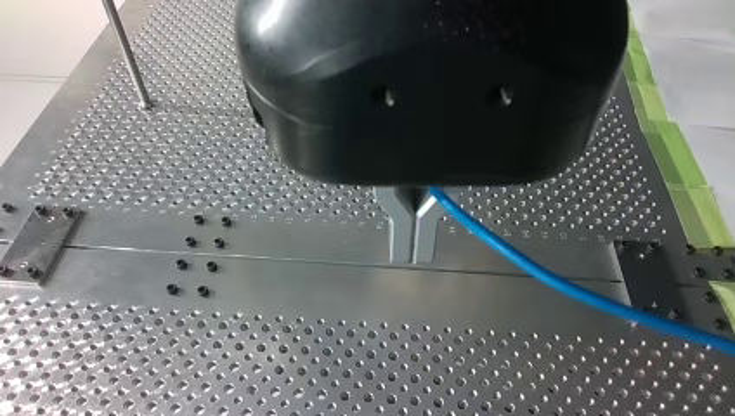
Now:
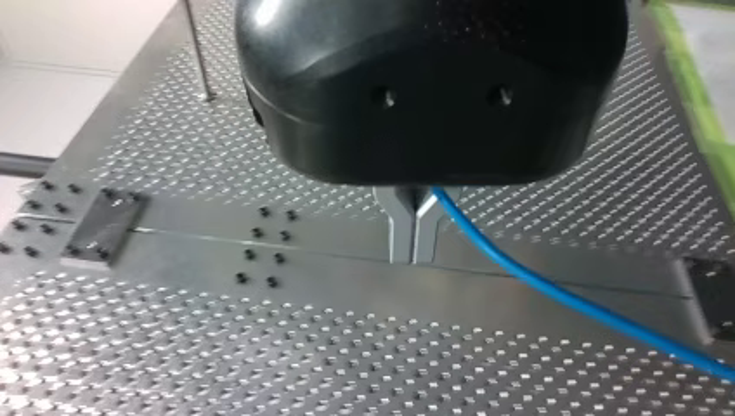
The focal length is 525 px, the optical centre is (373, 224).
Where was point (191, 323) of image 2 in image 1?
[123, 338]
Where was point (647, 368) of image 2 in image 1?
[576, 355]
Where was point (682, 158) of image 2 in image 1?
[623, 139]
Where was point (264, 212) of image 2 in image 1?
[199, 220]
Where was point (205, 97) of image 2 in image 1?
[144, 105]
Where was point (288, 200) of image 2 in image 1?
[226, 205]
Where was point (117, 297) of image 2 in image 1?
[47, 316]
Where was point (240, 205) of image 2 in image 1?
[175, 214]
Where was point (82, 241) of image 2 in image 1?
[15, 261]
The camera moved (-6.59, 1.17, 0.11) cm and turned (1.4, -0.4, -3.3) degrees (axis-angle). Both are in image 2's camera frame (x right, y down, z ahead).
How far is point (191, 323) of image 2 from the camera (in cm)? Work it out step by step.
In image 1: (123, 338)
Lens distortion: small
Without the rotation = (123, 338) rotated by (-1.4, 0.4, 3.3) degrees = (120, 337)
Disparity in x = 120 - 191 = -71 px
Pixels from centre = 120 - 373 = -253 px
Depth = (focal length * move right - pixels from centre * move ahead) / disparity = (525 * (-6.59) - (-253) * 0.11) / (-71) = (-3459.75 - (-27.83)) / (-71) = -3431.92 / (-71) = 48.3 cm
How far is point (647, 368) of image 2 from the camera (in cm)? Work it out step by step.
In image 1: (576, 355)
Lens distortion: small
Without the rotation = (576, 355) rotated by (-1.4, 0.4, 3.3) degrees = (573, 381)
Disparity in x = 573 - 647 = -74 px
Pixels from centre = 573 - 373 = 200 px
Depth = (focal length * move right - pixels from centre * move ahead) / disparity = (525 * (-6.59) - 200 * 0.11) / (-74) = (-3459.75 - 22) / (-74) = -3481.75 / (-74) = 47.1 cm
